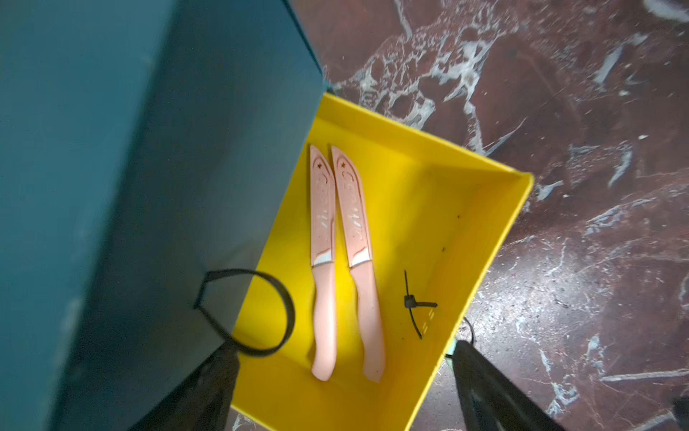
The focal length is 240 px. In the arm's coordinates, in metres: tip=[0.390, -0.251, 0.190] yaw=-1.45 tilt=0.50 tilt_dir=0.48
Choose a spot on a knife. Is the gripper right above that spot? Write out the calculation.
Knife: pixel (348, 178)
Spot straight below the gripper: (365, 285)
Gap right in the image ≈ -0.013 m
Gap up in the image ≈ 0.076 m
Image right, in the arm's axes = (cos(yaw), sin(yaw)) = (cos(-1.45), sin(-1.45)) = (0.121, -0.993)
Image up, in the arm's axes = (-sin(yaw), cos(yaw)) = (0.993, 0.121)
Move = gap right × image right + gap up × image up = -0.013 × (0.121, -0.993) + 0.076 × (0.993, 0.121) = (0.074, 0.022) m
New position = tip + move = (0.390, -0.251) + (0.074, 0.022) = (0.464, -0.229) m
Distance to move = √(0.074² + 0.022²) = 0.077 m
Lined up (within 0.02 m)? 0.077 ≥ 0.02, so no
